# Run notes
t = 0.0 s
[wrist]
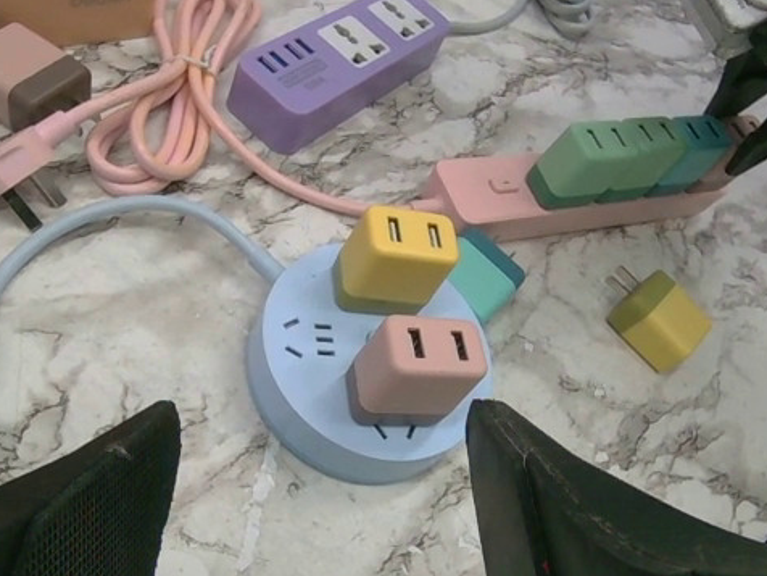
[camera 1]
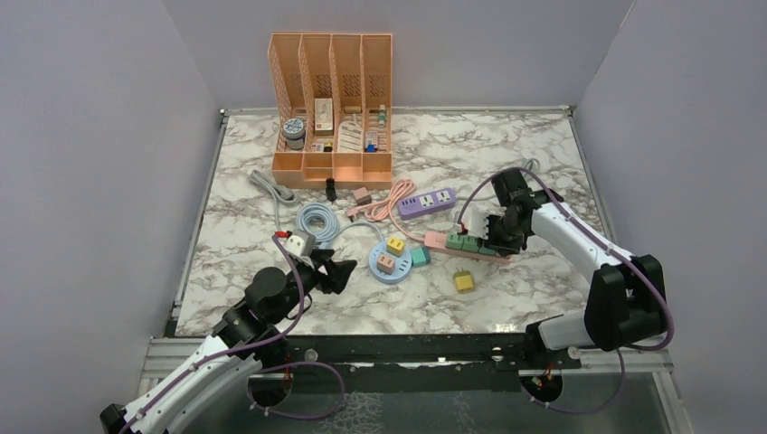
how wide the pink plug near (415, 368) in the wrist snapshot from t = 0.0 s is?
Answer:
Maybe 54 millimeters.
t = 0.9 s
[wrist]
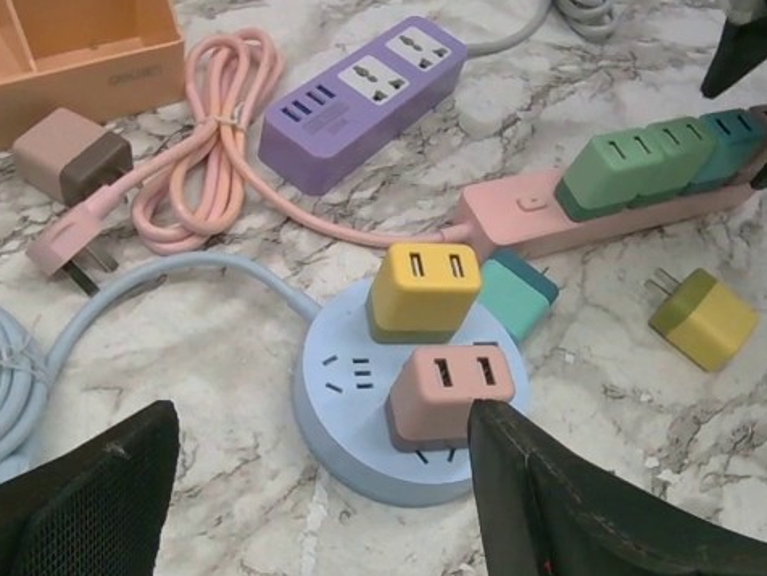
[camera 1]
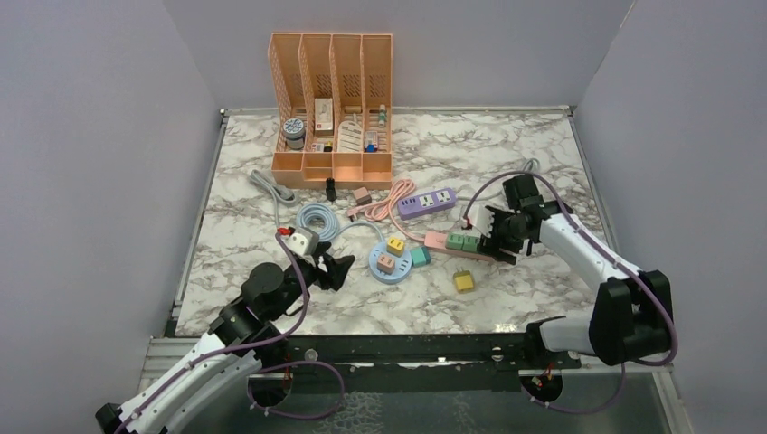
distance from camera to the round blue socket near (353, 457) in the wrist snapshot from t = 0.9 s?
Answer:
Estimated at 293 millimeters.
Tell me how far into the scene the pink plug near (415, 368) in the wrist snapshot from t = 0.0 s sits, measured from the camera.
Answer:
The pink plug near (415, 368) in the wrist snapshot from t = 0.0 s sits about 250 millimeters away.
